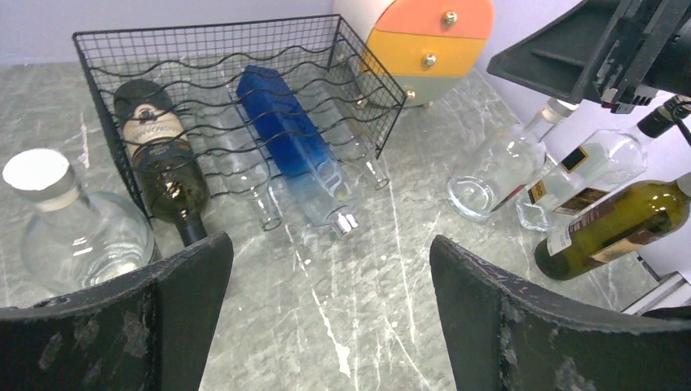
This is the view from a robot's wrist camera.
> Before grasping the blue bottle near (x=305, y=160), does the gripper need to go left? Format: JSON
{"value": true}
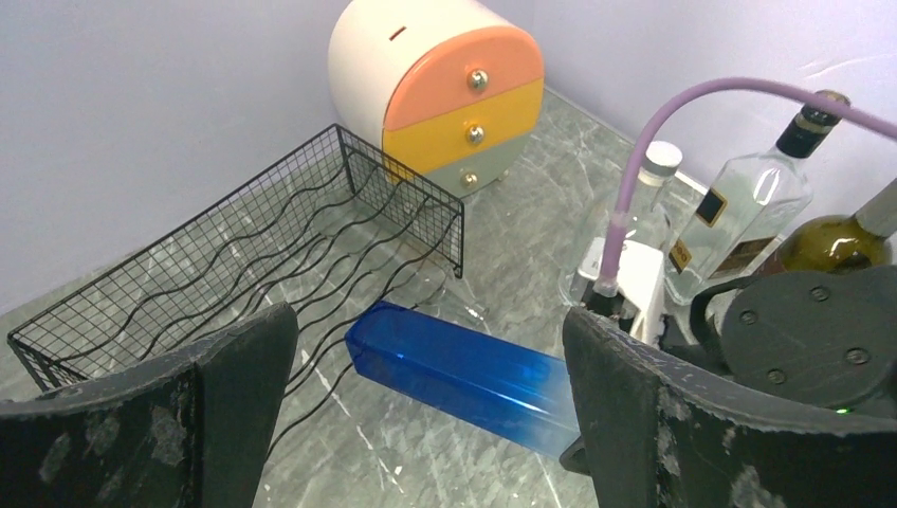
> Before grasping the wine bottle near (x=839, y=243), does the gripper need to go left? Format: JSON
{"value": false}
